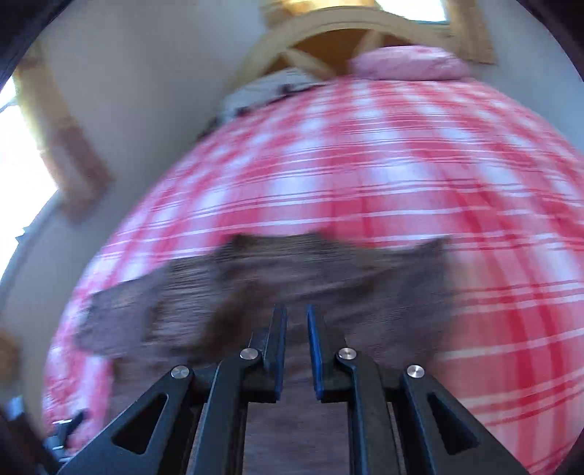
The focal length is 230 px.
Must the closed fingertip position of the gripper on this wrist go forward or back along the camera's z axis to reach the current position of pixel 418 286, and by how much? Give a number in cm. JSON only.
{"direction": "forward", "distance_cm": 2.6}

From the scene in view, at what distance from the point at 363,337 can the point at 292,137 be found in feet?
1.588

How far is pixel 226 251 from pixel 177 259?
0.338ft

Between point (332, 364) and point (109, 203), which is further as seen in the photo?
point (109, 203)

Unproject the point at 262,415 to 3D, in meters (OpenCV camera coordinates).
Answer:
(-0.024, 0.124, 0.135)

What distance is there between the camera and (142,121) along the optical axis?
122.0cm

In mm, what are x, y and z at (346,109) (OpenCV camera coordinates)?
(151, -408, 539)

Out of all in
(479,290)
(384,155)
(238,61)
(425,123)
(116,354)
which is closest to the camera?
(479,290)

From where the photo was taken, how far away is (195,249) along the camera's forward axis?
311 millimetres

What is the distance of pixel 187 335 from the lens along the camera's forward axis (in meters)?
0.207

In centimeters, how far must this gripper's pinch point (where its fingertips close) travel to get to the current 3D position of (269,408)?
8.5

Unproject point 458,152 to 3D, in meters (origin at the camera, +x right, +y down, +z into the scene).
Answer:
(0.262, -0.156, 0.259)

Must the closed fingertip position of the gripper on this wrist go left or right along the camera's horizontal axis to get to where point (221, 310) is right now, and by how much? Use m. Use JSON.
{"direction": "left", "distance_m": 0.076}

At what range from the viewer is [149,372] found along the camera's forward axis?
0.187 meters

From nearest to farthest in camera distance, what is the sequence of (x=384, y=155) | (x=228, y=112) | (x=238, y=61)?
1. (x=384, y=155)
2. (x=228, y=112)
3. (x=238, y=61)

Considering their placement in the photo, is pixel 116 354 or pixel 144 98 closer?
pixel 116 354

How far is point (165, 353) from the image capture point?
0.200m

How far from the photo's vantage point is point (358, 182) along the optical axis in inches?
11.21

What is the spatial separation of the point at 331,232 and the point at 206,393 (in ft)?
0.675

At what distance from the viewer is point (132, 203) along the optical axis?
4.049 ft

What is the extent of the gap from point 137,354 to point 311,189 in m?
0.325

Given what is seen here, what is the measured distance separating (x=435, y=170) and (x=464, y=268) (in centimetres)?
16.4

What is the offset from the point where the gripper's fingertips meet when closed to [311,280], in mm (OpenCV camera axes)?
(15, -10, 75)

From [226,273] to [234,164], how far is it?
1.121 feet

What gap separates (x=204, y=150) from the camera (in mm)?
758

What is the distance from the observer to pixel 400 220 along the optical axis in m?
0.219

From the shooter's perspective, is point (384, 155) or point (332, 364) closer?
point (332, 364)
